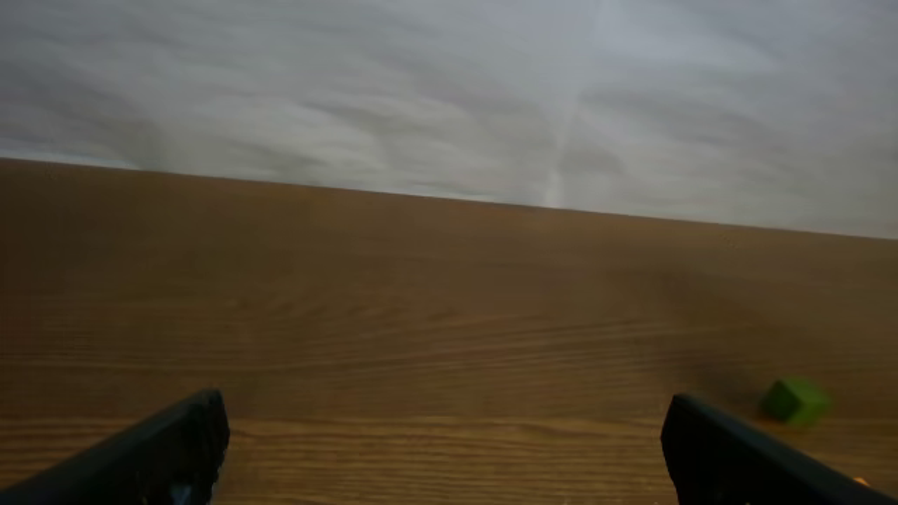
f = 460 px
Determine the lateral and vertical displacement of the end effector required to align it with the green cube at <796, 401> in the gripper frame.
right: 27.4 cm, then down: 18.7 cm
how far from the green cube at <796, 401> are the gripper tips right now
roughly 38.9 cm
